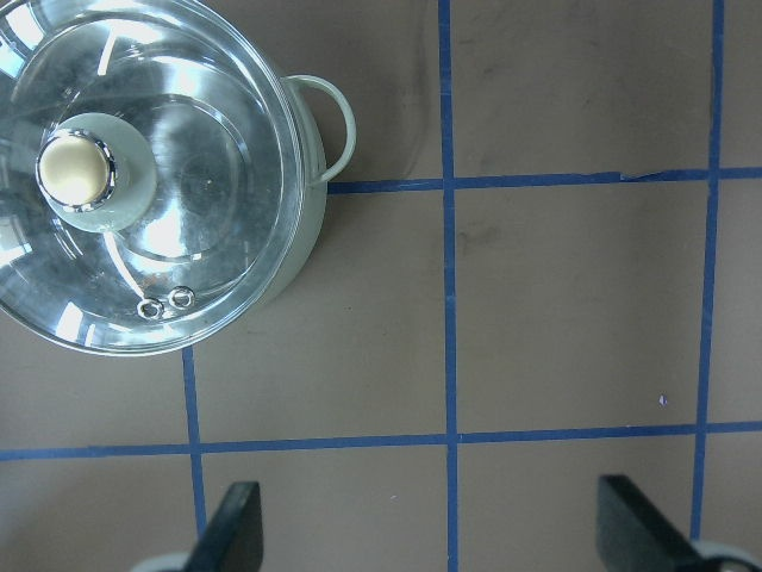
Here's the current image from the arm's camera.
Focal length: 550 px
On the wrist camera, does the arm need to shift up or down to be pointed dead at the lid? up
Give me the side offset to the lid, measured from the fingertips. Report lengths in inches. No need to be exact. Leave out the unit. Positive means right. -6
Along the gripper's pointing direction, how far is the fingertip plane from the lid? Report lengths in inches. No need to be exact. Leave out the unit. 7
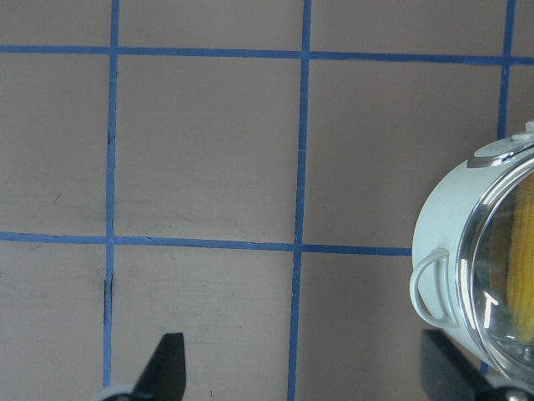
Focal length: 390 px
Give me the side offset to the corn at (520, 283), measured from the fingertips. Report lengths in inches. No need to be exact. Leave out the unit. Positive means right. +10
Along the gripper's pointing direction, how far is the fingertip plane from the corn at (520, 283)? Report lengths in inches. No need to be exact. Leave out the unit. 9
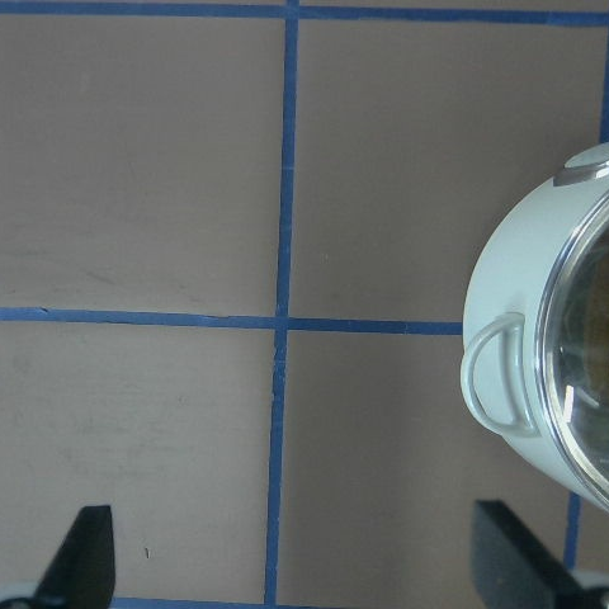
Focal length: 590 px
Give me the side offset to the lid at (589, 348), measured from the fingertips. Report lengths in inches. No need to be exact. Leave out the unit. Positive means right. +9
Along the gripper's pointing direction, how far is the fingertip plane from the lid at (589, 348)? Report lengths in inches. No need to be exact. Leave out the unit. 10
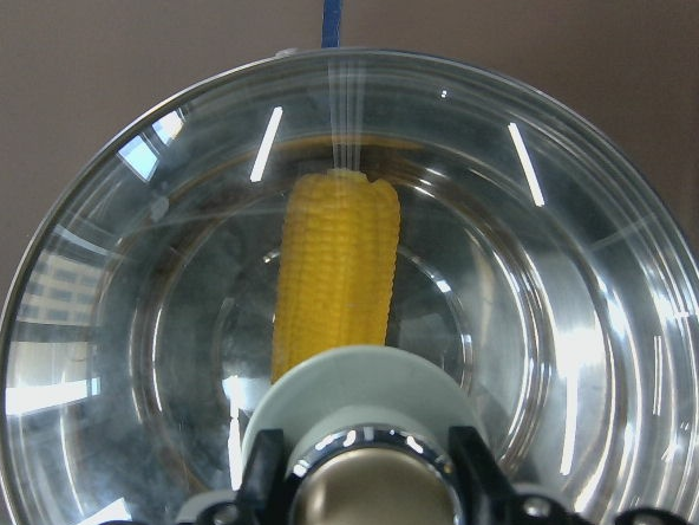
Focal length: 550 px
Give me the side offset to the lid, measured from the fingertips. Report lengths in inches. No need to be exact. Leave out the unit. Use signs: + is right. +3
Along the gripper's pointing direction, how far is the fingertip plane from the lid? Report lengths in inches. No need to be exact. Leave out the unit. 3
